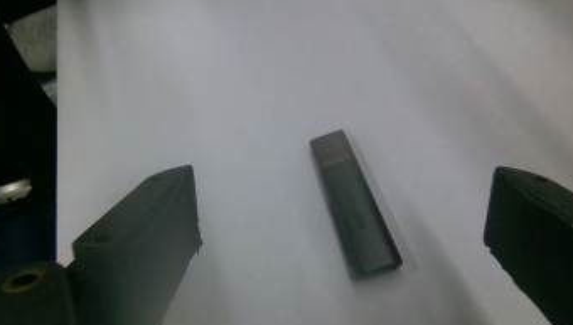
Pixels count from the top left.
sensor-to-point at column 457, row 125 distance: 15.4 cm
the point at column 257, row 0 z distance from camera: 22.0 cm
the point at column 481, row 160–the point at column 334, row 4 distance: 11.9 cm
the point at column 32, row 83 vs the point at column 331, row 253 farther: the point at column 32, row 83
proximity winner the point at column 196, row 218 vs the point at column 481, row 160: the point at column 196, row 218
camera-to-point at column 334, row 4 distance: 20.5 cm
